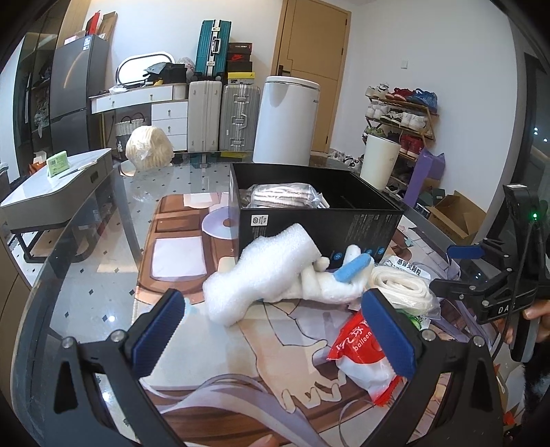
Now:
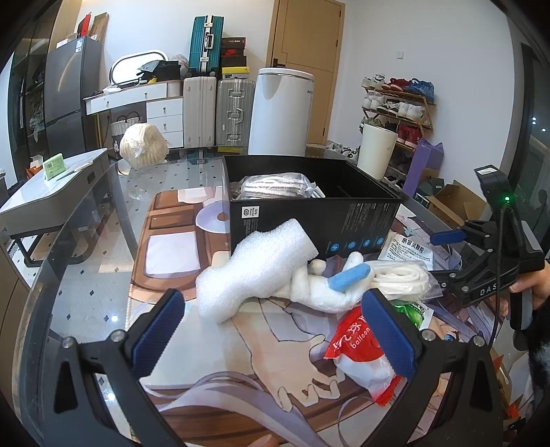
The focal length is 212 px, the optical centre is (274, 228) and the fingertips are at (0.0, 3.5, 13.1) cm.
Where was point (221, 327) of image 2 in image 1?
[228, 331]
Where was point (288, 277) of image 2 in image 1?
[295, 278]
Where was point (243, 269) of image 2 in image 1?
[251, 273]
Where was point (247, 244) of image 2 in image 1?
[253, 249]
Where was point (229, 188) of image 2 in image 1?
[238, 196]
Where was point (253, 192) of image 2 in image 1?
[262, 200]
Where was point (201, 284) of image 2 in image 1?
[209, 289]
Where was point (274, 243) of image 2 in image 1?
[280, 247]
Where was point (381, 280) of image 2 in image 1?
[382, 287]
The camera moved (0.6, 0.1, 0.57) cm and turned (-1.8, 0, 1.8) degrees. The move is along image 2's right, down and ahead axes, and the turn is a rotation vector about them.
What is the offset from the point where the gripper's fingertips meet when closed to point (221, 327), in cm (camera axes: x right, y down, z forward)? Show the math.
Same point in image 1: (228, 331)
Lens distortion: noticeable, but triangulation still works here
With the camera's turn undone = (228, 331) rotated by (1.8, 0, -1.8) degrees = (232, 324)
Disparity in x = 232 - 221 = 11 px
Pixels from centre = 232 - 274 = -42 px
Depth = (focal length * move right - pixels from centre * move ahead) / disparity = (212 * 0.6 - (-42) * 0.57) / 11 = (127.2 - (-23.94)) / 11 = 151.14 / 11 = 13.7 cm
Right of the camera ~ -3.8 cm
Down from the camera ~ 7.1 cm
Offset = (right, down, depth) - fingertips = (-3.8, 7.1, 13.7) - (0.0, 3.5, 13.1) = (-3.8, 3.6, 0.6) cm
Between the fingers? no
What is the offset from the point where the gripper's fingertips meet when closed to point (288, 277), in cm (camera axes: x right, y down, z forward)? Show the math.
Same point in image 1: (295, 278)
Lens distortion: small
With the camera's turn undone = (295, 278) rotated by (1.8, 0, -1.8) degrees = (296, 270)
Disparity in x = 296 - 288 = 8 px, too small to triangulate
Depth by eye ~ 13.7 cm
Right of the camera = (x - centre x) * depth / focal length = (288 - 274) * 13.7 / 212 = 0.9 cm
Down from the camera = (y - centre y) * depth / focal length = (277 - 228) * 13.7 / 212 = 3.2 cm
Offset = (right, down, depth) - fingertips = (0.9, 3.2, 13.7) - (0.0, 3.5, 13.1) = (0.9, -0.3, 0.6) cm
Between the fingers? maybe
